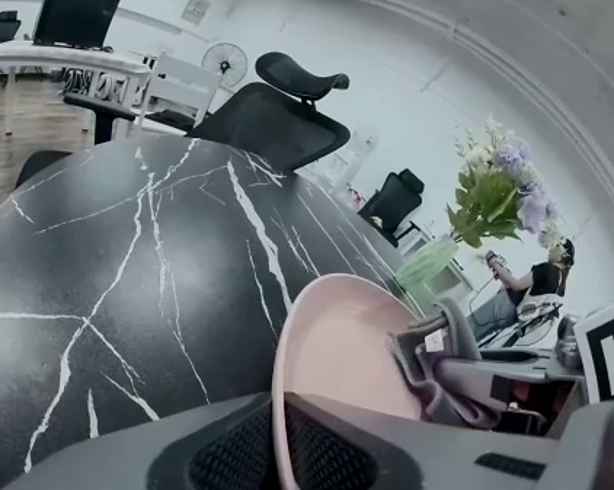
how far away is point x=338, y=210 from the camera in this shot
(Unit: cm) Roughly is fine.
54
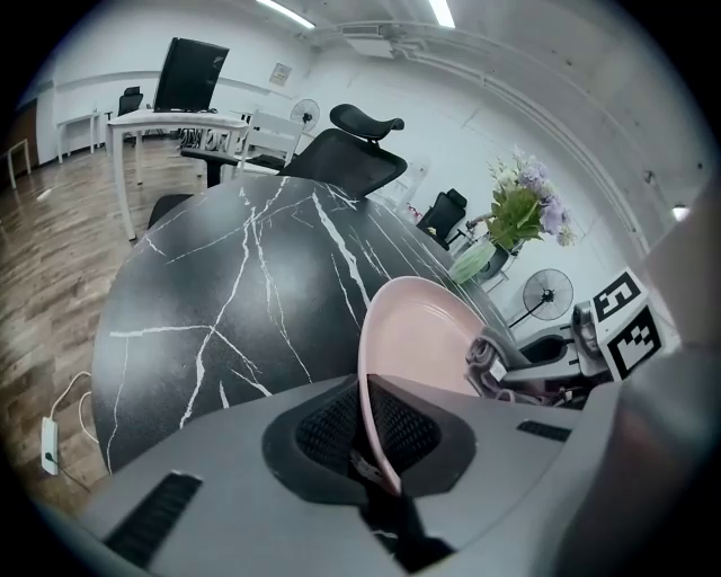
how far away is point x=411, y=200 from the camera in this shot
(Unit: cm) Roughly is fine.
255
